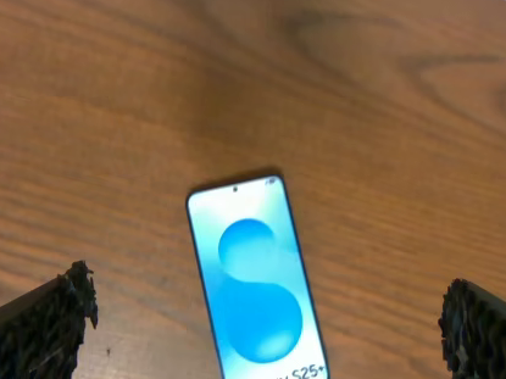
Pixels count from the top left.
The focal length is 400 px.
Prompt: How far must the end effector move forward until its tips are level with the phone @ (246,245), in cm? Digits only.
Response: 16.2

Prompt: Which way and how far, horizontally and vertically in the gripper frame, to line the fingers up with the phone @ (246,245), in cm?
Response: 1.4 left; 11.1 down

